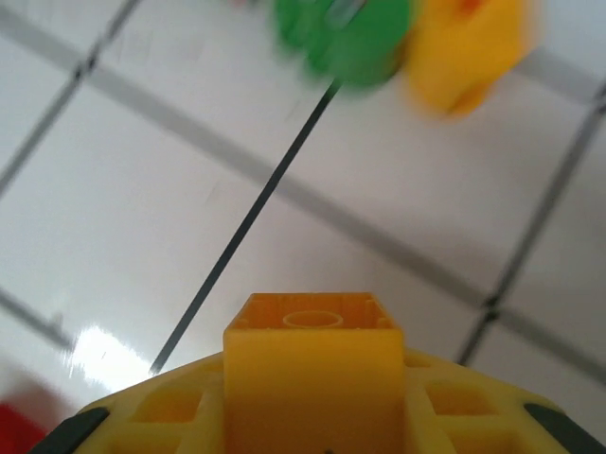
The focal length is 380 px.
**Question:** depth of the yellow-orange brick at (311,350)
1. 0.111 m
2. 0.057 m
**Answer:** 2.

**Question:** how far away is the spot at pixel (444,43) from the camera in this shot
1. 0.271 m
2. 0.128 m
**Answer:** 2.

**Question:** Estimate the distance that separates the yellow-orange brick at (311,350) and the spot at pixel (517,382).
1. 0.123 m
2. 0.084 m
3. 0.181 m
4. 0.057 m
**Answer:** 1.

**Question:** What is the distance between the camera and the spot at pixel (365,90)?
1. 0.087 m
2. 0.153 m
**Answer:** 2.

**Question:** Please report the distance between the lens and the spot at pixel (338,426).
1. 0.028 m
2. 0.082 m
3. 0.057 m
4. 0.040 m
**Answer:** 3.

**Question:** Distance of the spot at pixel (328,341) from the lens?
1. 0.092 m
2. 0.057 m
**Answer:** 2.

